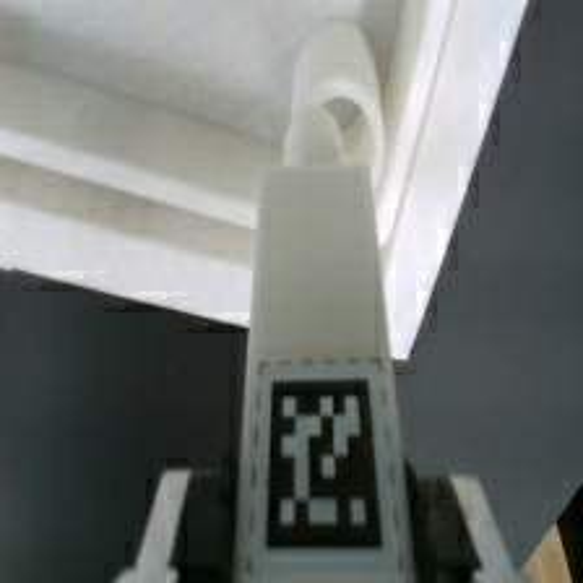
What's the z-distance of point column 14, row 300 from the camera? About 21.9 centimetres.
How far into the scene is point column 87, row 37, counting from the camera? 16.0 centimetres.
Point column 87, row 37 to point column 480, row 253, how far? Straight line: 18.0 centimetres.
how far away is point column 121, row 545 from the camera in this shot The depth is 32.0 centimetres.
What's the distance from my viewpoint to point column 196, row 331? Maybe 22.6 centimetres.
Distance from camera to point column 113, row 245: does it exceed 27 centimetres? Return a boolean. false
